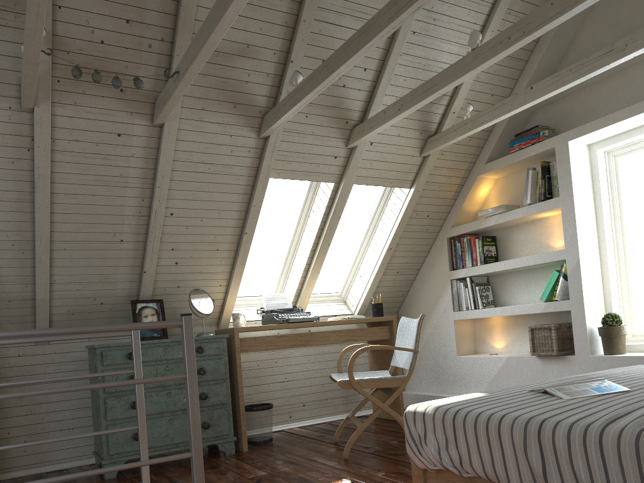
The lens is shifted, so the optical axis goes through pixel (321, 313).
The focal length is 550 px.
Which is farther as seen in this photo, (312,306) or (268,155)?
(312,306)

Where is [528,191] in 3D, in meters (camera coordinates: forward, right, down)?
(3.65, 1.36, -0.81)

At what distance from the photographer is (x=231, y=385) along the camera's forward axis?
367 cm

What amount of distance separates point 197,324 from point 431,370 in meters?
1.95

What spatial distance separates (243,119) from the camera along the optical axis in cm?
307

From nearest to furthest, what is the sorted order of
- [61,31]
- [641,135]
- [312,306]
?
[61,31], [641,135], [312,306]

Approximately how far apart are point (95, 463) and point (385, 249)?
253 centimetres

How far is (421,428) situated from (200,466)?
731 mm

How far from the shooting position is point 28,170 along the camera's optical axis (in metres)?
2.78

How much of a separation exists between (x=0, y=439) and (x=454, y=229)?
343 cm

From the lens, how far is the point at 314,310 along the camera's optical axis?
457 centimetres

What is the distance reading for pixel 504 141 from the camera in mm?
3922

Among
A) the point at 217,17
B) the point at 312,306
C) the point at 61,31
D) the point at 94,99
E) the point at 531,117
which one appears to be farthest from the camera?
the point at 312,306

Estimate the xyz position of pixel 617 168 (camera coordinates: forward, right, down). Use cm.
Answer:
(346, 185, -90)

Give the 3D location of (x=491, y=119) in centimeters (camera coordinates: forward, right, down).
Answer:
(323, 99, -114)

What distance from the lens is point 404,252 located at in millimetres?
4420

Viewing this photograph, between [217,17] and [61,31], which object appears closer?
[217,17]

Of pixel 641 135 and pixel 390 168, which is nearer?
pixel 641 135

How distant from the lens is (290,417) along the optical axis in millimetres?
4343

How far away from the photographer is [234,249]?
12.1 feet

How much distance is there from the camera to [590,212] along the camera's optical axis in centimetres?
347

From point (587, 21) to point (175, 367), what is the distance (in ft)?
11.0

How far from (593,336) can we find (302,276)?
1994 mm
